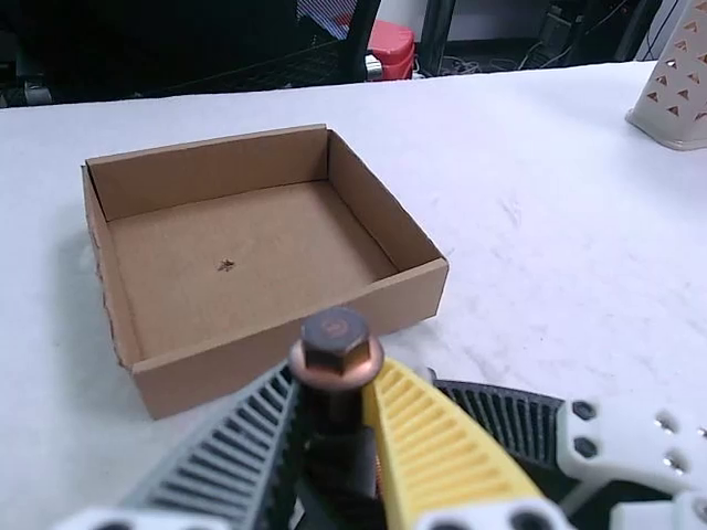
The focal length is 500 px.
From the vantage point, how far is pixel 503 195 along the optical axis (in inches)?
13.28

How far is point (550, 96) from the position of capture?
1.439 feet

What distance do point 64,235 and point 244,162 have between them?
114 millimetres

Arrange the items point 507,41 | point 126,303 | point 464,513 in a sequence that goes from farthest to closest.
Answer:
point 507,41, point 126,303, point 464,513

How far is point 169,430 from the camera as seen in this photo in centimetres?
21.7

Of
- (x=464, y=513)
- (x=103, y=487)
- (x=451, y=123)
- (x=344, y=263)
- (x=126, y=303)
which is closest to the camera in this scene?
(x=464, y=513)

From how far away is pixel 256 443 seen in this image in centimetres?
9.2

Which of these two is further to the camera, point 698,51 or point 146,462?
point 698,51

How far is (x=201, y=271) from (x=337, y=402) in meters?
0.196

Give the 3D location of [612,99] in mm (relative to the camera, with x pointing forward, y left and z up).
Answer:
(442, -228, 147)

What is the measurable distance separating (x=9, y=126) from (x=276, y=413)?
37.7cm

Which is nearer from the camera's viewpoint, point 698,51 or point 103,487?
point 103,487

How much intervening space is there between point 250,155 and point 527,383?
0.214 meters

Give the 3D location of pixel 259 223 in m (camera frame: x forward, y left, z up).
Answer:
(0.314, 0.060, 0.027)

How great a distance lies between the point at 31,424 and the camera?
214mm

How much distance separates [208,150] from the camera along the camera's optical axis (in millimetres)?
308

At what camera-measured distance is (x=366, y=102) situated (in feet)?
1.364

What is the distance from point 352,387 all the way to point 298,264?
0.190 meters

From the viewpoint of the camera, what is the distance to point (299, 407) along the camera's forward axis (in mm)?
105

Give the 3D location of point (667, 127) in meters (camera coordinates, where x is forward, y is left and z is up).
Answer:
(0.427, -0.268, 0.119)

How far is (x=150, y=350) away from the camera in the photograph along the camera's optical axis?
0.246 meters

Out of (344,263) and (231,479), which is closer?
(231,479)

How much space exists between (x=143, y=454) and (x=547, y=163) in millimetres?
317
